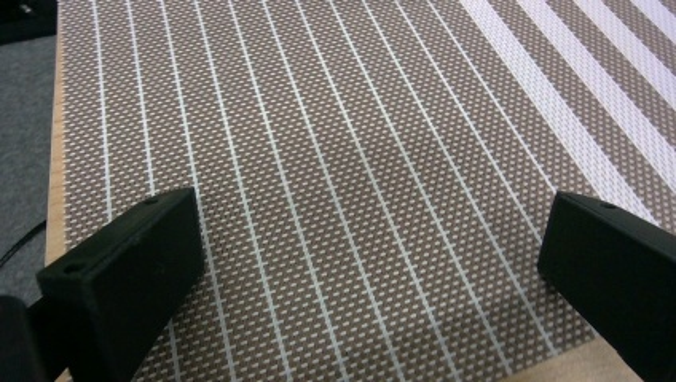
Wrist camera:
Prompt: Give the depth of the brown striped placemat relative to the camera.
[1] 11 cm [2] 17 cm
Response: [1]

